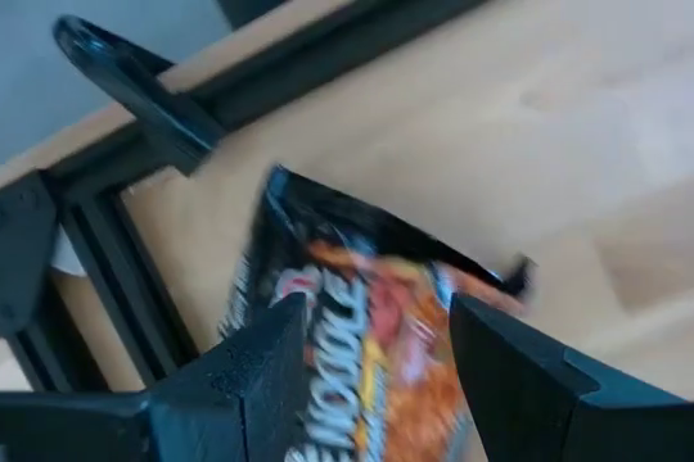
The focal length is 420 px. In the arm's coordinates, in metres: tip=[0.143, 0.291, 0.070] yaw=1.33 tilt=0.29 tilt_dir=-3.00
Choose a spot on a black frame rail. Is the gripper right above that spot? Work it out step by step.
Black frame rail: at (270, 93)
Where the gripper would land: (379, 278)
Offset right in the image ≈ -0.045 m
Offset up in the image ≈ 0.072 m
Image right, in the arm's axes = (cos(yaw), sin(yaw)) = (cos(1.33), sin(1.33)) = (0.238, 0.971)
Image up, in the arm's axes = (-sin(yaw), cos(yaw)) = (-0.971, 0.238)
Move = offset right * image right + offset up * image up = -0.045 * (0.238, 0.971) + 0.072 * (-0.971, 0.238) = (-0.081, -0.027) m
Target = tip + move = (0.143, 0.291) + (-0.081, -0.027) = (0.062, 0.264) m
Length of the move = sqrt((-0.081)^2 + (-0.027)^2) = 0.085 m
Lined up (within 0.02 m)? 0.085 >= 0.02, so no
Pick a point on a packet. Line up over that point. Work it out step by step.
Packet: at (372, 302)
Where the gripper would land: (379, 278)
Offset right in the image ≈ -0.002 m
Offset up in the image ≈ -0.009 m
Image right, in the arm's axes = (cos(yaw), sin(yaw)) = (cos(1.33), sin(1.33)) = (0.238, 0.971)
Image up, in the arm's axes = (-sin(yaw), cos(yaw)) = (-0.971, 0.238)
Move = offset right * image right + offset up * image up = -0.002 * (0.238, 0.971) + (-0.009) * (-0.971, 0.238) = (0.008, -0.004) m
Target = tip + move = (0.143, 0.291) + (0.008, -0.004) = (0.151, 0.287) m
Length of the move = sqrt(0.008^2 + (-0.004)^2) = 0.009 m
Already lined up (within 0.02 m)? 0.009 < 0.02, so yes
